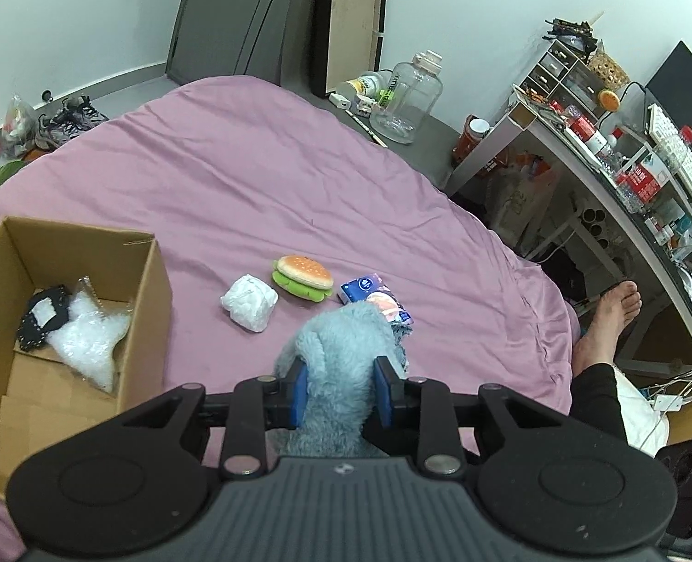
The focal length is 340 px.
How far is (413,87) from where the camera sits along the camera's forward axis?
641 millimetres

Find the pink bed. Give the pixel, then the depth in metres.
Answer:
(254, 184), 0.415 metres

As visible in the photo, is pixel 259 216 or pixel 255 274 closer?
pixel 255 274

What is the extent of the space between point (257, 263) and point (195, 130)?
254mm

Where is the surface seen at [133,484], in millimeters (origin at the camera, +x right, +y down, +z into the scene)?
(-40, 39, 47)

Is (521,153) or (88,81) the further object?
(88,81)

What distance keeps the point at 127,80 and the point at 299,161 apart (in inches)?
51.57

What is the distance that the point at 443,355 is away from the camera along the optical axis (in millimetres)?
377

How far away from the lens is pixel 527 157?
32.05 inches

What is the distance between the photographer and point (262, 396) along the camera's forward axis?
89 millimetres

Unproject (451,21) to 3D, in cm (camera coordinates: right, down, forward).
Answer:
(31.3, -76.3, 75.6)

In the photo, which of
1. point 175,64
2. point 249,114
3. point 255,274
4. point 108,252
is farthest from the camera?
point 175,64

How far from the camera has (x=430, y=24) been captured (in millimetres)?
789

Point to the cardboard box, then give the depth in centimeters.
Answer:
(139, 298), 18.4 centimeters

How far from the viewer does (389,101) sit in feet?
2.269

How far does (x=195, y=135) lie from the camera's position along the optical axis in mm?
424

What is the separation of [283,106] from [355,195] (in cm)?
23.5

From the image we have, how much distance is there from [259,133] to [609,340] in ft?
2.232

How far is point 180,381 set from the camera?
25.0cm
